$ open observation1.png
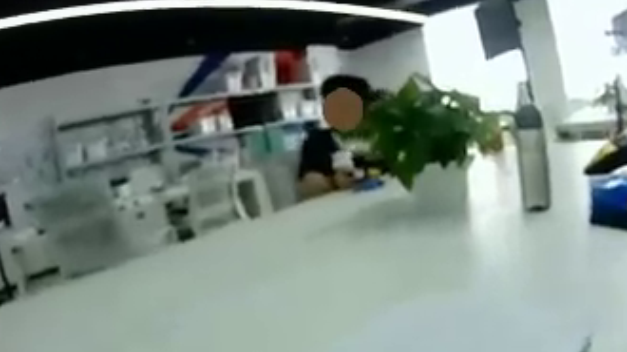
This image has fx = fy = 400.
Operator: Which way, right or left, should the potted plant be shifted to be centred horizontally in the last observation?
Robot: left
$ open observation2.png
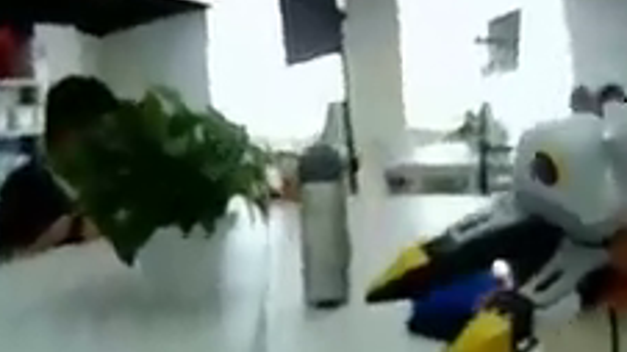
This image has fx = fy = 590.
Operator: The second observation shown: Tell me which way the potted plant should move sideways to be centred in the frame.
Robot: right
